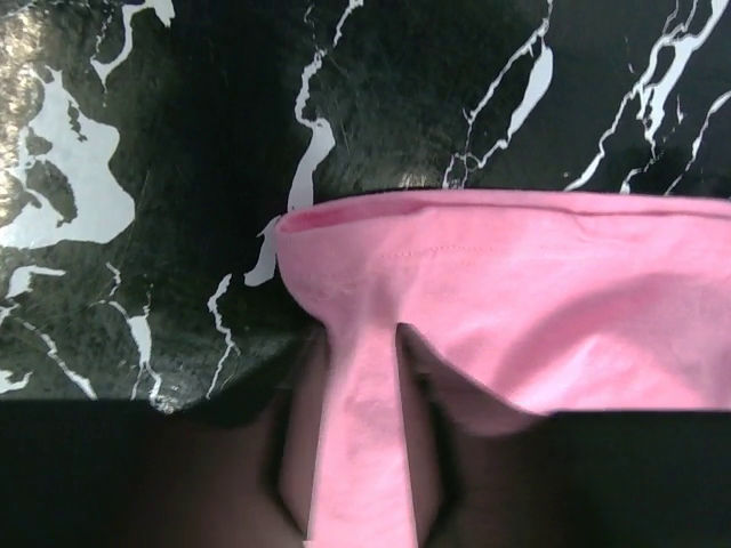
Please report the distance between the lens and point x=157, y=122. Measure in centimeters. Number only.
10.3
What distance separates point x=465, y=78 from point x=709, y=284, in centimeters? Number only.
16.9
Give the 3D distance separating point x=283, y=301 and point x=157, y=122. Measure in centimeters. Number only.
6.2
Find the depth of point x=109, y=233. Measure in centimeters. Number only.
11.1
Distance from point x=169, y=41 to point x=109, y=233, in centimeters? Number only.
4.8
